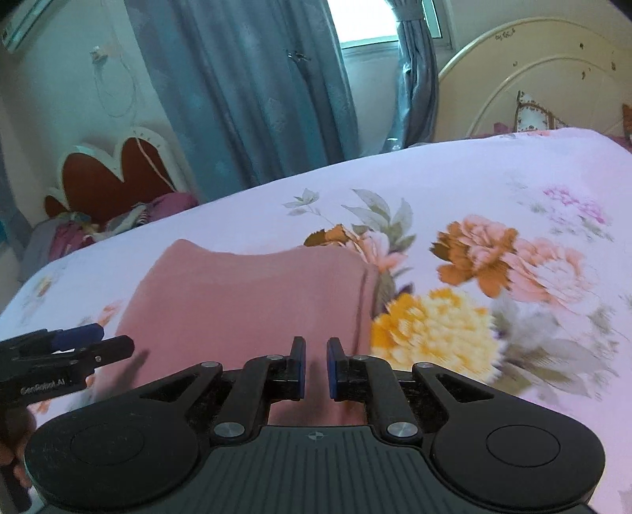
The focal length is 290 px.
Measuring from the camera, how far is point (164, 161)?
1.336 metres

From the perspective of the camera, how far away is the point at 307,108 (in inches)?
42.96

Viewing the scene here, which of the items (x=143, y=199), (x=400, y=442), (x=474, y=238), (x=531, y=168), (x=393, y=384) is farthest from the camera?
(x=143, y=199)

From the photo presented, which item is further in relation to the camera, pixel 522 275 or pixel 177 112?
pixel 177 112

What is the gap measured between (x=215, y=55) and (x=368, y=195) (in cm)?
110.4

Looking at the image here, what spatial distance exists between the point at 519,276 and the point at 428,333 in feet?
0.354

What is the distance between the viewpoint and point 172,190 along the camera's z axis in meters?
1.445

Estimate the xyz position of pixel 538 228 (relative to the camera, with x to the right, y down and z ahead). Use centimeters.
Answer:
(25.1, -5.0, 25.9)

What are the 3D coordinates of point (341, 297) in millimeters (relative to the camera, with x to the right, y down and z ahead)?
(20, 19, 229)

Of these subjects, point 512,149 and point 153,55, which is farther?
point 153,55

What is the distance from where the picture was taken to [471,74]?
911mm

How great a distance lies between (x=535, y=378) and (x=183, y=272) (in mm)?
323

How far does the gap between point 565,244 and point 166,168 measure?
5.387 ft

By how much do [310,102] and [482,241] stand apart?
1.050 metres

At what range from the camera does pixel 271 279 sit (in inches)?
9.94

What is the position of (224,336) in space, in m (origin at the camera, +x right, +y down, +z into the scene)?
(-0.069, 0.049, 0.215)

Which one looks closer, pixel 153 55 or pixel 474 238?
pixel 474 238

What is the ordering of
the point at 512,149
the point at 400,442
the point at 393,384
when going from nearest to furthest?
the point at 400,442, the point at 393,384, the point at 512,149

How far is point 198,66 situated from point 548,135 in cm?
129.2

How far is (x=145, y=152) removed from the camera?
1.290m

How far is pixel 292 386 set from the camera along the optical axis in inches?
3.54

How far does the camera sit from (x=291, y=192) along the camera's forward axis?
1.481 ft

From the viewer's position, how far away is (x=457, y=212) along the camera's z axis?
12.47 inches
